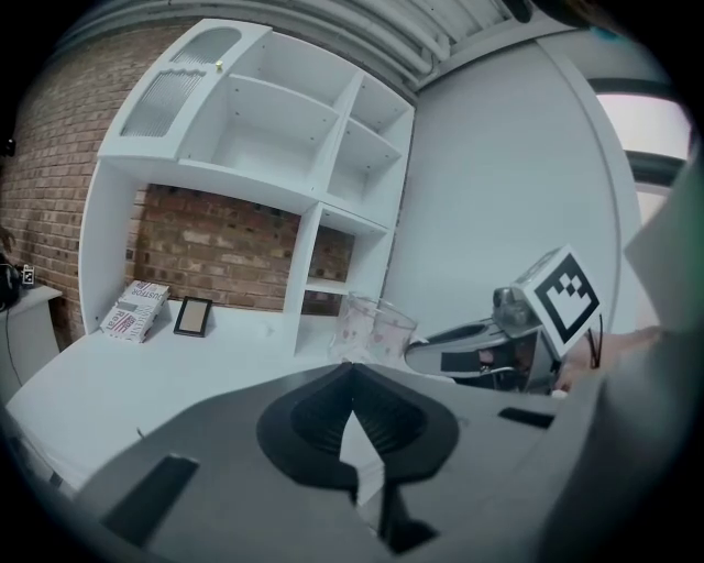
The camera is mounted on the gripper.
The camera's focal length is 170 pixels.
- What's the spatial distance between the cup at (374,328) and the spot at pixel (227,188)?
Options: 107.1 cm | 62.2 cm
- 62.2 cm
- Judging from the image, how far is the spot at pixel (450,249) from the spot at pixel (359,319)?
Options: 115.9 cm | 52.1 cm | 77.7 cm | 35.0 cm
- 77.7 cm
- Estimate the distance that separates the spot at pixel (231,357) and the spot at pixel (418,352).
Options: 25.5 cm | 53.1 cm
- 53.1 cm
